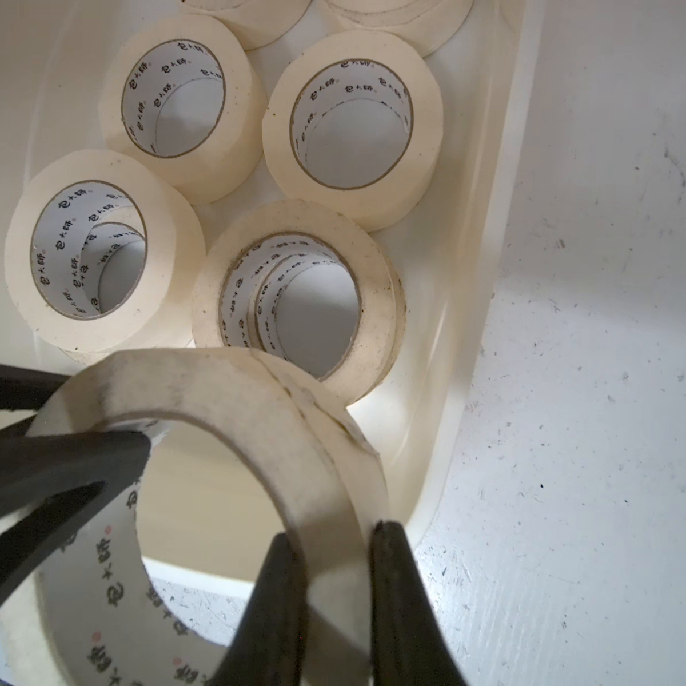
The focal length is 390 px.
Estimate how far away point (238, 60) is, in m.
0.262
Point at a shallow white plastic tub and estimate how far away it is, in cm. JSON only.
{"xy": [44, 44], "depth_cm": 27.8}
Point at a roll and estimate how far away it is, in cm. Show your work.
Location: (361, 65)
Edge pixels: (275, 87), (437, 157)
Size in pixels = √((437 − 275)² + (157 − 87)²) = 176 px
Actual size ≈ 11.5 cm
Depth = focal length × actual size ÷ size in pixels = 390 × 11.5 ÷ 176 = 25.5 cm
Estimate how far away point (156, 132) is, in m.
0.309
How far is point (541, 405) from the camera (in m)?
0.254
